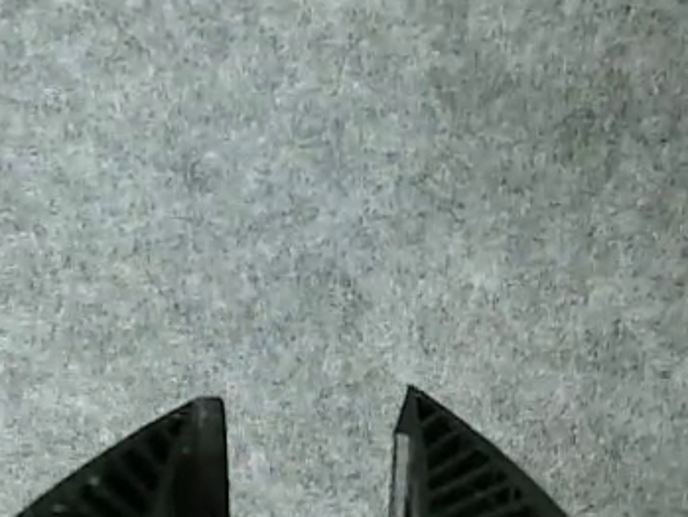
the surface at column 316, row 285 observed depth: 23cm
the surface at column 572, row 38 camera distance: 23cm
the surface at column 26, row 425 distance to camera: 23cm
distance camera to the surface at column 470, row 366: 23cm
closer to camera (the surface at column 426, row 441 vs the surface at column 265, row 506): The surface at column 426, row 441
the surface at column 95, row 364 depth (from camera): 23cm
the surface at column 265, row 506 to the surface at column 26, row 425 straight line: 7cm
